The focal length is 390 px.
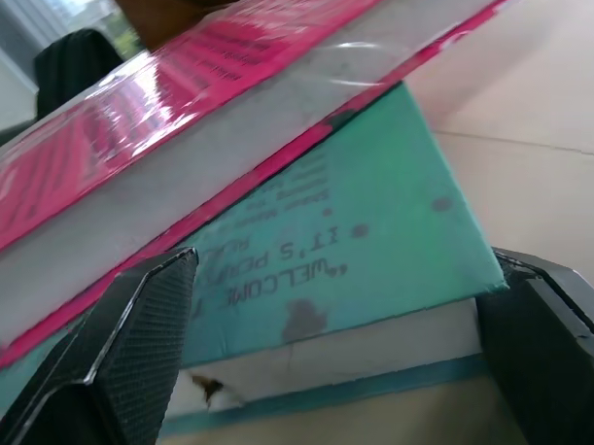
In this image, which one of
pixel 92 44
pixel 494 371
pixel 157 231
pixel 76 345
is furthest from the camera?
pixel 92 44

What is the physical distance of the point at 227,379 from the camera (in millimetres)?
98

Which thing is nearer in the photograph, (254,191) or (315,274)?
(315,274)

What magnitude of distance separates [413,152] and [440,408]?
0.211ft

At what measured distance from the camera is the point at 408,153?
104 millimetres

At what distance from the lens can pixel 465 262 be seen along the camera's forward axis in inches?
2.90

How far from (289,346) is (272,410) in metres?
0.03

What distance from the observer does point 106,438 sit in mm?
60

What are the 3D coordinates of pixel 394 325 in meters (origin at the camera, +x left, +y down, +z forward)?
(-0.020, 0.021, 0.079)

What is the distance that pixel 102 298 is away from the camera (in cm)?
7.2

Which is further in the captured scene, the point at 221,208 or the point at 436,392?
the point at 221,208

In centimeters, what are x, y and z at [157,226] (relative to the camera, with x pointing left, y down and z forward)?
(4.5, 0.1, 12.4)

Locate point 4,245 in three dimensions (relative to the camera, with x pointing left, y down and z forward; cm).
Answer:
(8.7, 0.7, 11.1)

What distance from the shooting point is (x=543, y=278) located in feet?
0.23

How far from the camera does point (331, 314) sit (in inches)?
3.10

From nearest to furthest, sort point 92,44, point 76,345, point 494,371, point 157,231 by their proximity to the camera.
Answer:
point 76,345
point 494,371
point 157,231
point 92,44

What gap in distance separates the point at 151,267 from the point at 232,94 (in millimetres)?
64

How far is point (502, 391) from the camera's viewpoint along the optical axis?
0.08m

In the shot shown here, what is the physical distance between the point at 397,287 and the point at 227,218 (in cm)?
6.6

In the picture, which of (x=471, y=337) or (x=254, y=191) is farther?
(x=254, y=191)

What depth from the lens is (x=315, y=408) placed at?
0.10 m

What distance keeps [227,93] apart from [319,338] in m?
0.08

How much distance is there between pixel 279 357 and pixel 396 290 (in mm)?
31
